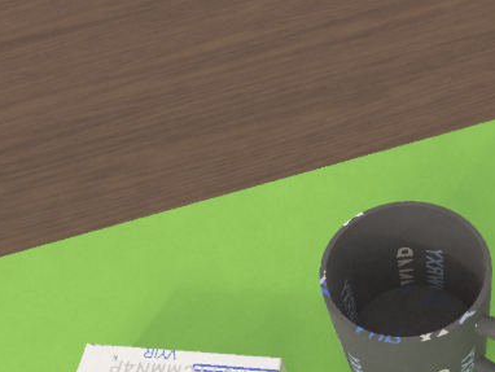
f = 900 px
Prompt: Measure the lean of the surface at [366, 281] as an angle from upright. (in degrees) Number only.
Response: 4

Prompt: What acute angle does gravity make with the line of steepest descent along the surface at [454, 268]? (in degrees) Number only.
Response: 3

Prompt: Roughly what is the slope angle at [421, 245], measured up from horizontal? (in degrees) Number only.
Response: 87

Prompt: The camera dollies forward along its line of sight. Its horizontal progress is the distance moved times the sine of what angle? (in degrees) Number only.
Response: 43

